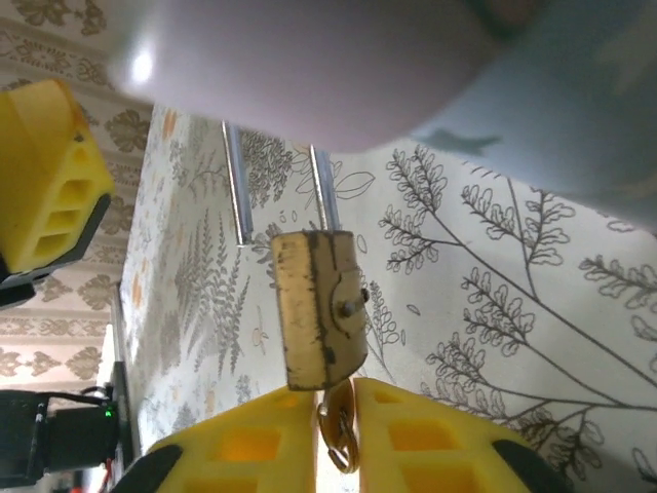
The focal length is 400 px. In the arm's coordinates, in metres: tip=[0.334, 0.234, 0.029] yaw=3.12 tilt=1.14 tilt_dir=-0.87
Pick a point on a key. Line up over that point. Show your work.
Key: pixel (338, 437)
Going straight down, the gripper lands at: (395, 395)
Gap right in the picture ~ 0.006 m (as if seen from straight overhead; perspective puts the point's pixel left of the landing spot)
Gap up in the picture ~ -0.007 m
Picture right, in the arm's axes = (cos(yaw), sin(yaw)) = (cos(3.12), sin(3.12)) = (-1.000, 0.022)
Picture up, in the arm's axes = (-sin(yaw), cos(yaw)) = (-0.022, -1.000)
Move = gap right * picture right + gap up * picture up = 0.006 * (-1.000, 0.022) + (-0.007) * (-0.022, -1.000) = (-0.006, 0.007) m
New position = tip + move = (0.334, 0.234) + (-0.006, 0.007) = (0.328, 0.241) m
Distance to move = sqrt((-0.006)**2 + 0.007**2) = 0.009 m
Lined up before the move (within 0.02 m)? 0.009 < 0.02, so yes
